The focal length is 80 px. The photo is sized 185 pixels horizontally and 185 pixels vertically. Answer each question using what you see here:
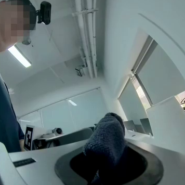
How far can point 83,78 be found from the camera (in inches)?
129.67

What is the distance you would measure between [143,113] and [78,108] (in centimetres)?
218.4

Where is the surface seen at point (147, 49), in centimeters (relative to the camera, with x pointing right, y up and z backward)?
(62.3, 53.8, -72.9)

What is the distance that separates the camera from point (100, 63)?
332.3cm

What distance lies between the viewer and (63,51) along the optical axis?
2806mm

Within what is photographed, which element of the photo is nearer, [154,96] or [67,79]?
[154,96]

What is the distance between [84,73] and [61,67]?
123.3 cm

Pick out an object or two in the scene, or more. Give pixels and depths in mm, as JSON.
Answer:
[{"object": "lamp shade", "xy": [171, 124], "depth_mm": 136}, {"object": "cloth", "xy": [105, 136], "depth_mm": 68}]

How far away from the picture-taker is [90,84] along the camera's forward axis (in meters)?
3.148

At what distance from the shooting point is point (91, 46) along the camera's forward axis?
1858 millimetres

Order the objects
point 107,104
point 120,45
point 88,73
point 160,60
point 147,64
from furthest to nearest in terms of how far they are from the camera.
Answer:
point 88,73 > point 107,104 > point 120,45 > point 147,64 > point 160,60

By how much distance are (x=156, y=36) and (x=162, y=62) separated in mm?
349

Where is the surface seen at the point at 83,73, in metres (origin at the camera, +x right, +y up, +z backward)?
(-0.383, 0.796, -3.271)

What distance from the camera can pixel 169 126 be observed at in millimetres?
140

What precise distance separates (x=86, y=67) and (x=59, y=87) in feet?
4.468

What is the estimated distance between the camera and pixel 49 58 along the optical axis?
2.923m

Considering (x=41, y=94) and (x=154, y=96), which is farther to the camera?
(x=41, y=94)

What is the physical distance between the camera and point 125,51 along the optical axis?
93.3 cm
